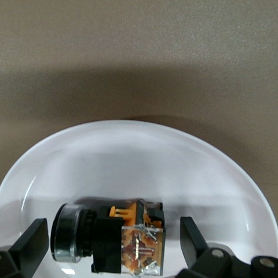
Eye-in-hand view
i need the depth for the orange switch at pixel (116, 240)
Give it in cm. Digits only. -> 13.0
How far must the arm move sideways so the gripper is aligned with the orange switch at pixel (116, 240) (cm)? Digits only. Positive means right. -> 0.3
